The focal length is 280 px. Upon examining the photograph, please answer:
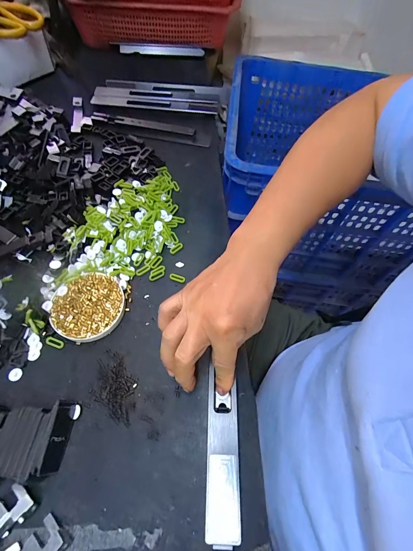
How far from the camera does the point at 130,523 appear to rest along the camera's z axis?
0.220 m

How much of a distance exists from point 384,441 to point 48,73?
753 mm

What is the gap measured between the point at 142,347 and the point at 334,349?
0.673ft

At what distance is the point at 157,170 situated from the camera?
41.6 cm

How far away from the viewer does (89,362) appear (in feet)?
0.929

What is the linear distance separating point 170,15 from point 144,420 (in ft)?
2.285

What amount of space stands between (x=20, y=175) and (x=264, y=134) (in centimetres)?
53.8

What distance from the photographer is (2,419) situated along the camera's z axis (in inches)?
9.37

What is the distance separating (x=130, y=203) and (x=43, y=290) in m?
0.148

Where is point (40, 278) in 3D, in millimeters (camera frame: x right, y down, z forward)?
(-183, 3, 309)

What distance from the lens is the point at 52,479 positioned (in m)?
0.234

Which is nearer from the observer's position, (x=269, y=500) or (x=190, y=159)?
(x=269, y=500)

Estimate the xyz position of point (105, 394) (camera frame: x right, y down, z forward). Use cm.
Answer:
(-9.4, 11.1, 26.3)

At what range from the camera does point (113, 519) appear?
0.727 feet

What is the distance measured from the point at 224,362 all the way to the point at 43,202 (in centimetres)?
30.3

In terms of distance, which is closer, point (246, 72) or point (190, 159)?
point (190, 159)

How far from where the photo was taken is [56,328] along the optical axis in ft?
0.940

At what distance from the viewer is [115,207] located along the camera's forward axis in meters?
0.364

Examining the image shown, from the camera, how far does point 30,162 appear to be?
37.9 centimetres

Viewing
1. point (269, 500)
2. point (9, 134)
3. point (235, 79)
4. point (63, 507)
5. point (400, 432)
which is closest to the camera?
point (400, 432)

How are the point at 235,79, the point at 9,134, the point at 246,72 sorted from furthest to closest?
1. the point at 246,72
2. the point at 235,79
3. the point at 9,134

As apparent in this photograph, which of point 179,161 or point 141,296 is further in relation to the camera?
point 179,161

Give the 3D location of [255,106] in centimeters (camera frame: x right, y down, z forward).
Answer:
(11.1, -37.9, 63.1)
